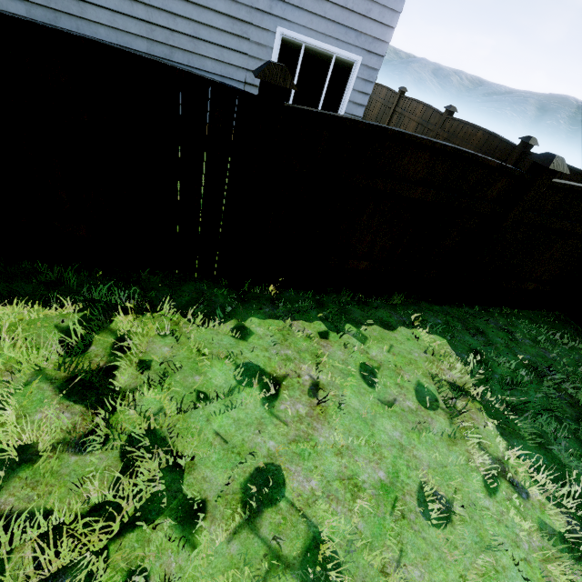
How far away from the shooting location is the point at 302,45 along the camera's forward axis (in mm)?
6320

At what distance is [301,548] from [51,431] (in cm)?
187

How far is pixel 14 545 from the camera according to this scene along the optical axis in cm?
158

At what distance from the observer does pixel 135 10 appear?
5520 mm

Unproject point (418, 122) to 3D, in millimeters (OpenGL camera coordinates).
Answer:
(4284, 5656, -9758)

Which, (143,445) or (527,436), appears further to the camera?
(527,436)

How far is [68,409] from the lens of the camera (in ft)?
7.02

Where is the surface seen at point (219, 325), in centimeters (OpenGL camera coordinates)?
(-76, -36, -310)

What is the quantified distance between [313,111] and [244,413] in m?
2.62

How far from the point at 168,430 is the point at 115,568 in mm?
768

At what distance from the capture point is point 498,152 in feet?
22.9

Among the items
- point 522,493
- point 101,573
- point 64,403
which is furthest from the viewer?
point 522,493

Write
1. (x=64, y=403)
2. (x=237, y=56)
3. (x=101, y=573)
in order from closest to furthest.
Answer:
1. (x=101, y=573)
2. (x=64, y=403)
3. (x=237, y=56)

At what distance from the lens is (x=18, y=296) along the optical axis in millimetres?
2693

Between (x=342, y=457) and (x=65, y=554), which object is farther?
(x=342, y=457)

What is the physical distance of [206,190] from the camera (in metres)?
2.79

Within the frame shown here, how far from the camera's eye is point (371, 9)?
6074 mm

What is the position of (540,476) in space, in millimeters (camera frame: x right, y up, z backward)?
(2344, -1746, -2732)

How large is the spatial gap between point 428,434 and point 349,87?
7502 millimetres

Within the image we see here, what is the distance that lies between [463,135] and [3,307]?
1008 centimetres

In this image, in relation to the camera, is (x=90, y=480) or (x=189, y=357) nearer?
(x=90, y=480)

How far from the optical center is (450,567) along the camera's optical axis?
2.02 metres

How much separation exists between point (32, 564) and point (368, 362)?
9.48 ft
